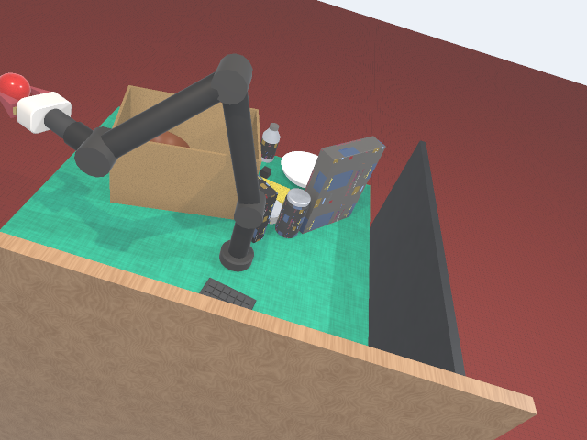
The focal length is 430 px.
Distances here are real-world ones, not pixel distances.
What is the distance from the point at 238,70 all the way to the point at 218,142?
604mm

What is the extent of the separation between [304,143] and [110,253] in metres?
1.93

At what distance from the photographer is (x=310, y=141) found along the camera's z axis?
283.2 cm

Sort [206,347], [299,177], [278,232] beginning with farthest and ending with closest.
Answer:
[299,177] → [278,232] → [206,347]

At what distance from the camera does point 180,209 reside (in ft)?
3.91

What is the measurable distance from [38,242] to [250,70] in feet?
2.17

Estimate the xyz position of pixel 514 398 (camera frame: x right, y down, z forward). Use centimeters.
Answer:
(24.8, 20.2, 50.8)

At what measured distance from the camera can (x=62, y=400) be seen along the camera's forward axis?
70.1 centimetres

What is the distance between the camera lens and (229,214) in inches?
48.17

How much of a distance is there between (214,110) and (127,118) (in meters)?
0.25

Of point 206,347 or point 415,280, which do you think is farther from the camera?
point 415,280

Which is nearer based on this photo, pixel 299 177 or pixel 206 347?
pixel 206 347

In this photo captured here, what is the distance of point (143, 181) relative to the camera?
111.2cm

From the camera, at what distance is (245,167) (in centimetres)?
90.2

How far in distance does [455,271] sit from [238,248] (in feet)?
5.21

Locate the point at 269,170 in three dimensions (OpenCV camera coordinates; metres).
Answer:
(-0.082, -0.165, 1.412)

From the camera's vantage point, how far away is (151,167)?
1.08 metres

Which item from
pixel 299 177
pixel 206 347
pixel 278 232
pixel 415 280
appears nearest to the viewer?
pixel 206 347

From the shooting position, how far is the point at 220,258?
1.11 metres

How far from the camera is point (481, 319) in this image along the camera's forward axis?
2.11 metres

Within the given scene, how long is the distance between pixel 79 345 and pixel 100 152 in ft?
1.16

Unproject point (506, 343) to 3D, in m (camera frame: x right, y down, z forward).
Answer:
(0.970, 0.564, 2.051)
